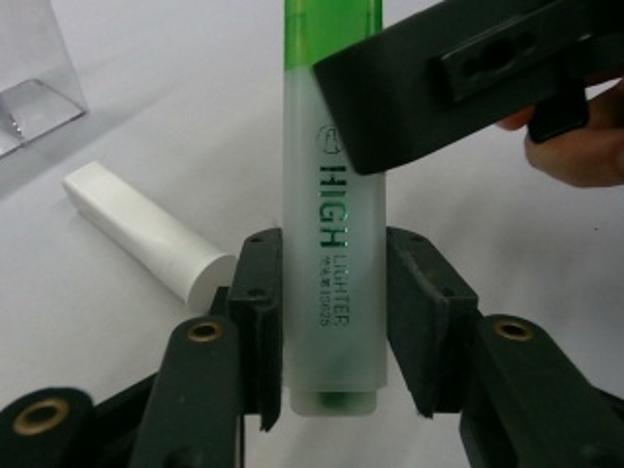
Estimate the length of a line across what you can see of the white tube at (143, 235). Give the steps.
True span ≈ 2.2 cm
Edges: (129, 252), (165, 211)
Apparent span = sqrt((165 - 129)^2 + (252 - 211)^2) = 55 px
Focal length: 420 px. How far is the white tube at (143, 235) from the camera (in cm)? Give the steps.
Depth = focal length * true span / apparent span = 420 * 2.2 / 55 = 16.8 cm
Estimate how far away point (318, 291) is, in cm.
8.3
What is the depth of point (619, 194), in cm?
23.2
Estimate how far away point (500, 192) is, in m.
0.228
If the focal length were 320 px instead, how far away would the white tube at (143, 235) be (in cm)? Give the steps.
Depth = focal length * true span / apparent span = 320 * 2.2 / 55 = 12.8 cm
